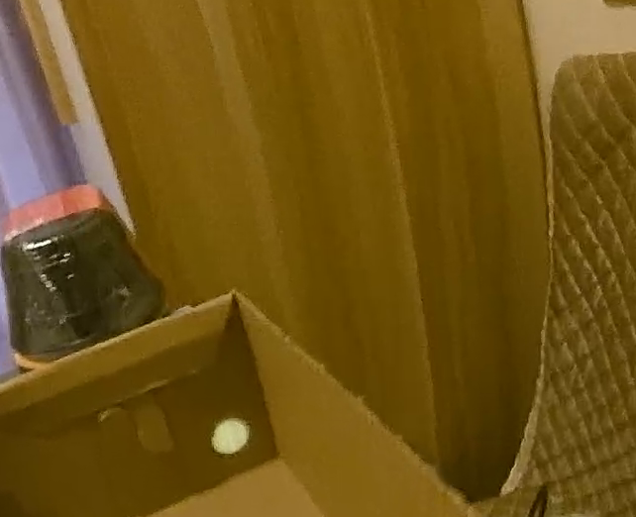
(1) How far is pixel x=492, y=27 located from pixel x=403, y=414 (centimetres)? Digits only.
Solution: 49.2
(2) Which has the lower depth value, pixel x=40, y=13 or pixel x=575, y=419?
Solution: pixel x=575, y=419
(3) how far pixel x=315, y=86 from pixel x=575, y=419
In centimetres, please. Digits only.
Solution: 46.6
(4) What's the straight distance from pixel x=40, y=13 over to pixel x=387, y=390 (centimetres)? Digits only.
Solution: 69.2
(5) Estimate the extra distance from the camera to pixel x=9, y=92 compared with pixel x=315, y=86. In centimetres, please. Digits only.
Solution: 58.5
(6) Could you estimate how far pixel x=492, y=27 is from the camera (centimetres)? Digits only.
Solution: 83.1
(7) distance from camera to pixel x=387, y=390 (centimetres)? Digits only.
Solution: 91.8
